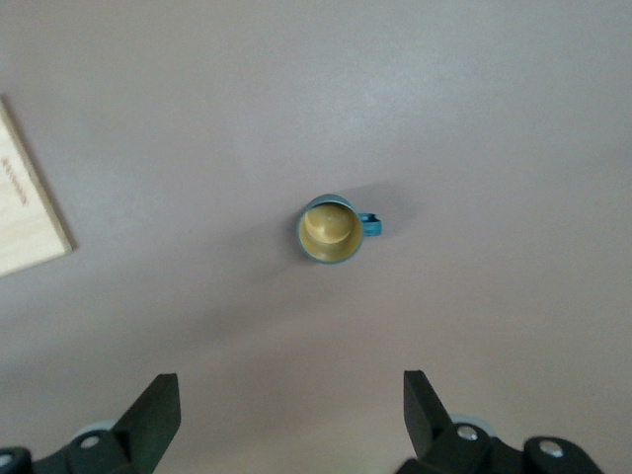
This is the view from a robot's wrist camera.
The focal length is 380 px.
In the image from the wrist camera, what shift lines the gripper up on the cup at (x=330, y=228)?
Shift 32 mm to the right and 27 mm up.
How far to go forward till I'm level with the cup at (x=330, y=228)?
411 mm forward.
